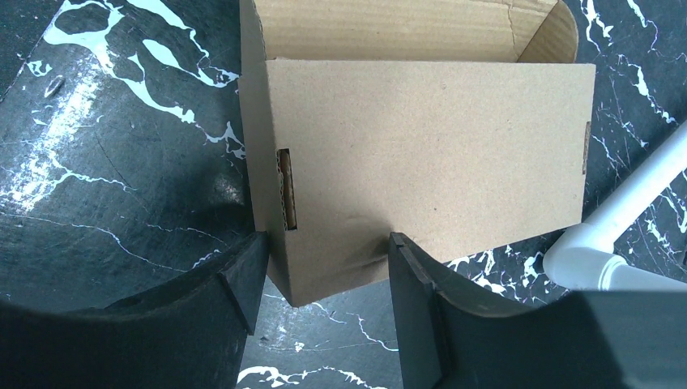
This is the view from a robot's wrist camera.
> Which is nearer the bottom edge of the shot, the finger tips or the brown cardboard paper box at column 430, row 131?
the finger tips
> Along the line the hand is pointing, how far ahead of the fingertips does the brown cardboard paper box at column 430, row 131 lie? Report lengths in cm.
3.4 centimetres
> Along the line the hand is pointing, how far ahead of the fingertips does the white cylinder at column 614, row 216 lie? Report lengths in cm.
7.8 centimetres
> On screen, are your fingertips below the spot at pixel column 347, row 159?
yes
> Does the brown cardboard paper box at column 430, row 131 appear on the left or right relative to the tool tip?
right
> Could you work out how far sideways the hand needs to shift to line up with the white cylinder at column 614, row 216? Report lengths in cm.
right: 22.0 centimetres
